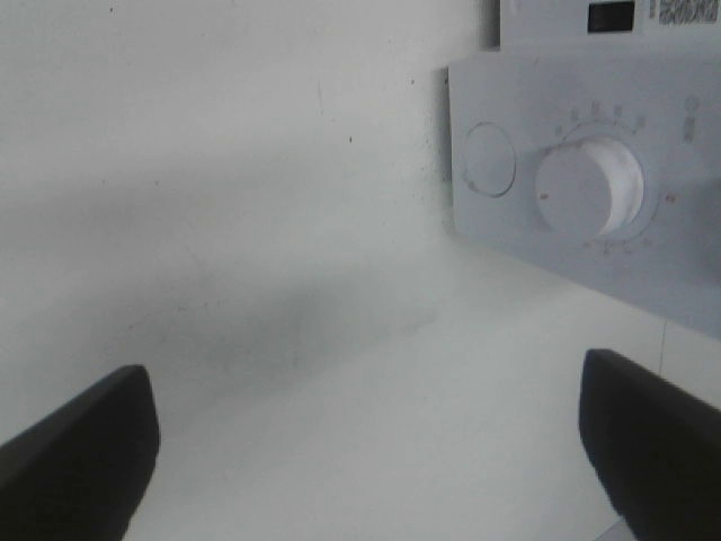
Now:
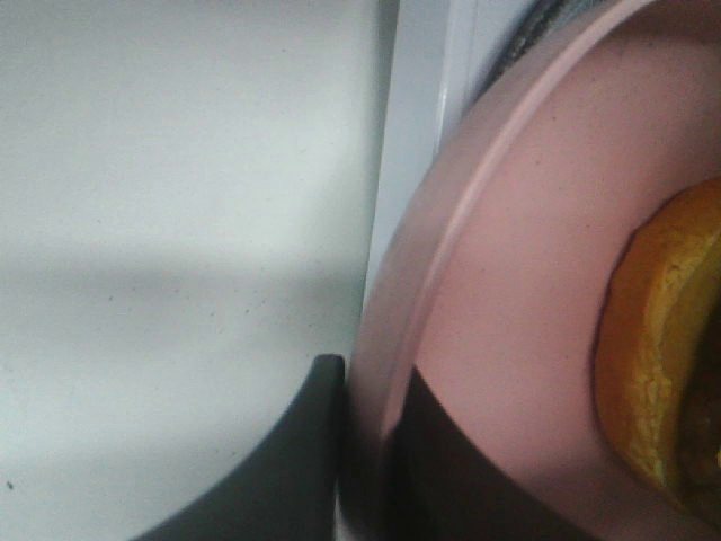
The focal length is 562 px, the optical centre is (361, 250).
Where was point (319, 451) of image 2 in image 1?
on the gripper
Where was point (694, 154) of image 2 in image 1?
out of view
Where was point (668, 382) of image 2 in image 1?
out of view
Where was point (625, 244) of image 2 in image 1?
out of view
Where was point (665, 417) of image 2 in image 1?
out of view
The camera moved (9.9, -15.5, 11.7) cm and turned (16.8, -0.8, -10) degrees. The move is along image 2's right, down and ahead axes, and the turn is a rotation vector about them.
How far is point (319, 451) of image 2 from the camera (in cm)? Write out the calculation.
Match in image 1: it moves with the camera, so can't triangulate
Depth by eye ≈ 8.0 cm
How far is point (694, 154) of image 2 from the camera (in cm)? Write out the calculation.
Match in image 1: out of view, so can't triangulate
Depth by eye ≈ 15.6 cm
